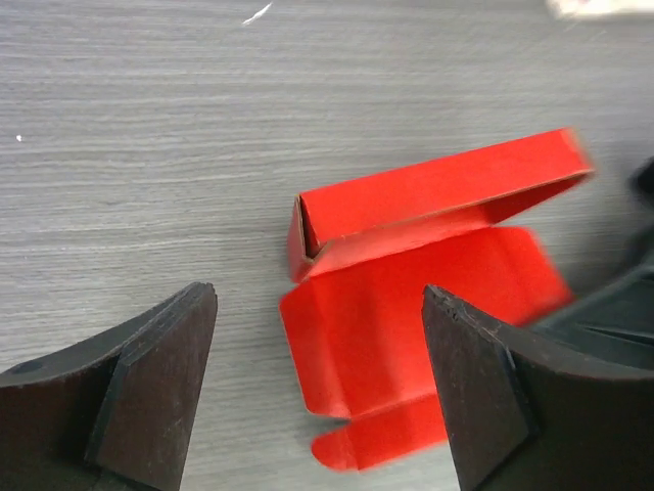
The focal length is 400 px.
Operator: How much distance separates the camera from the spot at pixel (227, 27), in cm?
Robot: Approx. 25.2cm
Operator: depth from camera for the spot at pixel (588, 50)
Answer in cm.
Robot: Approx. 29.8cm
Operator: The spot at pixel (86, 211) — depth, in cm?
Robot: Approx. 21.6cm
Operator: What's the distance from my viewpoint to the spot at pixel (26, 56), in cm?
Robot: Approx. 22.7cm
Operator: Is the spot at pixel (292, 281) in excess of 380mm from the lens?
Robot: No
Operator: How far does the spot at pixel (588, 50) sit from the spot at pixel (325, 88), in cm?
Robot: Approx. 20.7cm
